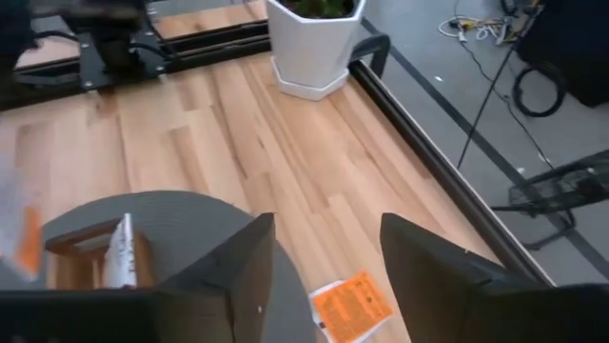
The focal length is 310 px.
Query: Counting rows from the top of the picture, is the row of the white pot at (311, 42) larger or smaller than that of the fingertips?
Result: Smaller
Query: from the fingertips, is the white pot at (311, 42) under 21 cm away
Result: No
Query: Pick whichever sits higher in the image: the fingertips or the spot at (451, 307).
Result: The fingertips
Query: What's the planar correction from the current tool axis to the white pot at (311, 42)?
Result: Right: 0.2 cm / up: 7.6 cm
